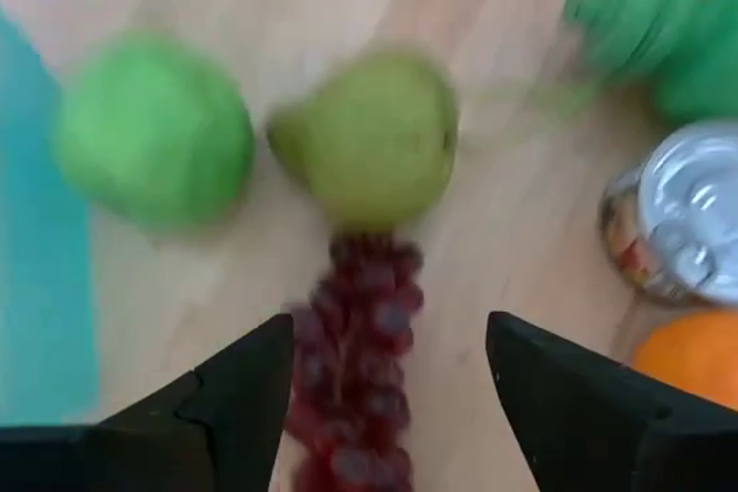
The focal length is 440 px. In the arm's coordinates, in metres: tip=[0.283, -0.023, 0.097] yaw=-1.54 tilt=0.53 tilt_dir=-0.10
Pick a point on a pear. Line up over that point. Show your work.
Pear: pixel (362, 138)
Spot straight below the gripper: (361, 329)
Offset right in the image ~ -0.002 m
Offset up in the image ~ 0.067 m
Image right, in the arm's axes = (cos(yaw), sin(yaw)) = (cos(-1.54), sin(-1.54)) = (0.031, -1.000)
Image up, in the arm's axes = (-sin(yaw), cos(yaw)) = (1.000, 0.031)
Move = offset right * image right + offset up * image up = -0.002 * (0.031, -1.000) + 0.067 * (1.000, 0.031) = (0.067, 0.004) m
Goal = tip + move = (0.283, -0.023) + (0.067, 0.004) = (0.350, -0.019) m
Length of the move = sqrt(0.067**2 + 0.004**2) = 0.067 m
Lined up before moving (within 0.02 m)? 0.067 >= 0.02, so no
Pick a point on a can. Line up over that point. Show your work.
Can: pixel (690, 213)
Spot straight below the gripper: (361, 329)
Offset right in the image ~ 0.152 m
Offset up in the image ~ 0.050 m
Image right, in the arm's axes = (cos(yaw), sin(yaw)) = (cos(-1.54), sin(-1.54)) = (0.031, -1.000)
Image up, in the arm's axes = (-sin(yaw), cos(yaw)) = (1.000, 0.031)
Move = offset right * image right + offset up * image up = 0.152 * (0.031, -1.000) + 0.050 * (1.000, 0.031) = (0.055, -0.150) m
Goal = tip + move = (0.283, -0.023) + (0.055, -0.150) = (0.338, -0.173) m
Length of the move = sqrt(0.055**2 + (-0.150)**2) = 0.160 m
Lined up before moving (within 0.02 m)? 0.160 >= 0.02, so no
